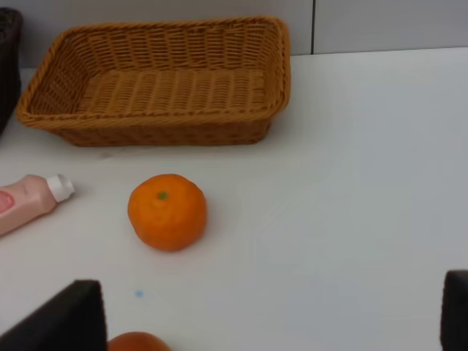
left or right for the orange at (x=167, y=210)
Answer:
Left
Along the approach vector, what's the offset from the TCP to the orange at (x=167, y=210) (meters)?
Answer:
0.279 m
